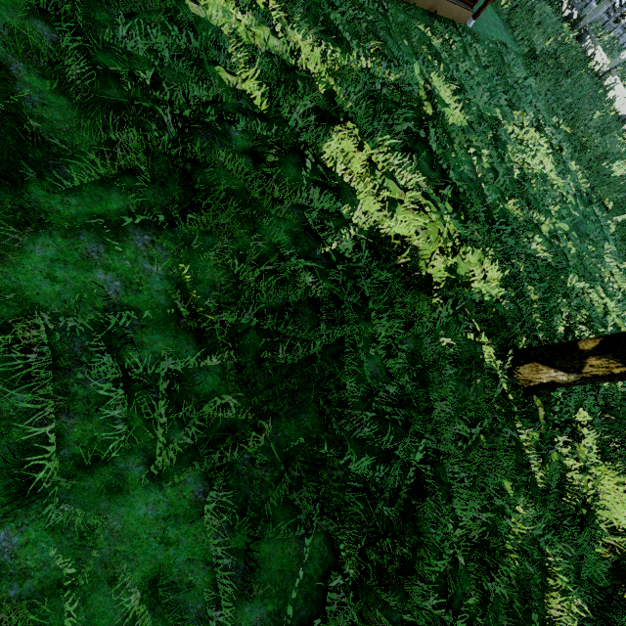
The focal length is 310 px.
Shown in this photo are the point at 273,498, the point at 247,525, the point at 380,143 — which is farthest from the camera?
the point at 380,143

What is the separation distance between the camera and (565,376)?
5461 millimetres

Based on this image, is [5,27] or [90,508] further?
[5,27]

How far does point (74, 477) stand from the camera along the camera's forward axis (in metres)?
2.54

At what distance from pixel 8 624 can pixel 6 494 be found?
802 mm

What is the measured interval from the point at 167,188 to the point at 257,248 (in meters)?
1.23

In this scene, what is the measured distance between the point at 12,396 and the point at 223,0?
247 inches

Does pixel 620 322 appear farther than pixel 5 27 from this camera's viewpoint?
Yes

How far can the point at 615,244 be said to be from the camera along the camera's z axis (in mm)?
11883

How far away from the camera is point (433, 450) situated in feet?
14.6

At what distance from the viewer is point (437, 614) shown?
149 inches

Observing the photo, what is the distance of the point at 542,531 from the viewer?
5094mm

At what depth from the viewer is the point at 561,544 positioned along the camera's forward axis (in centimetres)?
521

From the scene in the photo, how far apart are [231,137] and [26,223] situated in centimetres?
264

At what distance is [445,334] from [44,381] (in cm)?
531

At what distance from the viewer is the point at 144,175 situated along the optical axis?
11.7 feet

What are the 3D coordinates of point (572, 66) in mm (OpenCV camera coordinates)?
(14247, -13550, 17172)

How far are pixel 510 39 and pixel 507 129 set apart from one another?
286 inches

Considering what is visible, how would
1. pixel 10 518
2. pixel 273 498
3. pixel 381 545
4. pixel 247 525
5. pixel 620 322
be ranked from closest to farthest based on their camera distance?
pixel 10 518, pixel 247 525, pixel 273 498, pixel 381 545, pixel 620 322

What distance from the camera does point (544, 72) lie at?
14.1m

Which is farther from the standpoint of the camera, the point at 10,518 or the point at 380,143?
the point at 380,143

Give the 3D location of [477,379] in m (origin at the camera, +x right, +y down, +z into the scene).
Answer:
(2.87, 1.15, 5.45)

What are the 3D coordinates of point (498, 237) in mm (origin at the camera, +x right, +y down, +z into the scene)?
(4074, -1666, 6879)
